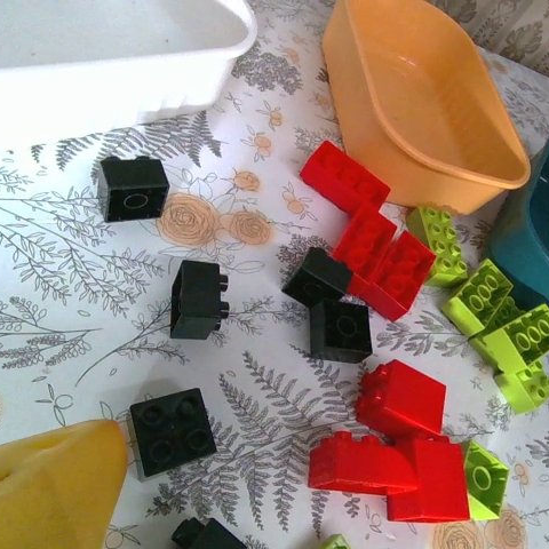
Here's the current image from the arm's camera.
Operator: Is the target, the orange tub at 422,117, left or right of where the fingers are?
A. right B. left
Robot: A
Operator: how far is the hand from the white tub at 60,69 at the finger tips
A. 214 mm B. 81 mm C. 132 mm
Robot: A
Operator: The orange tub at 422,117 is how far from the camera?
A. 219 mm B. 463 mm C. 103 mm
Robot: B
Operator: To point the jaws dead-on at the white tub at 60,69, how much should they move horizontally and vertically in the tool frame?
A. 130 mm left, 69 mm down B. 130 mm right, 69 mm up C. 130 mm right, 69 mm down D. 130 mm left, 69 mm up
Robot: D
